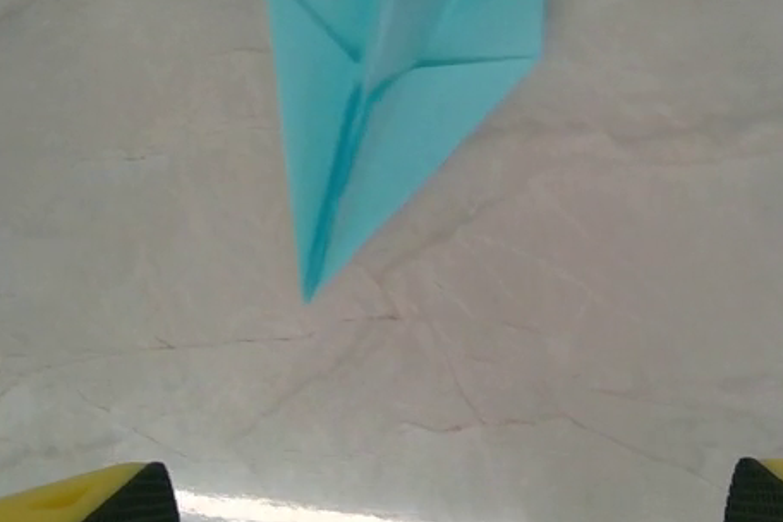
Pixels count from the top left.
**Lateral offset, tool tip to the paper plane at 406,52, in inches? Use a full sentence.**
To line the gripper up with the paper plane at 406,52, it needs to move 0.6 in left.

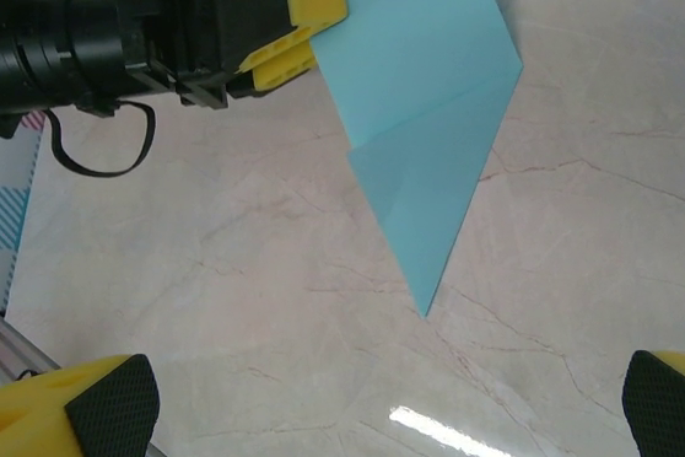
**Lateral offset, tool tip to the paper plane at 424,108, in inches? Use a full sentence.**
To line the gripper up with the paper plane at 424,108, it needs to move 0.8 in right.

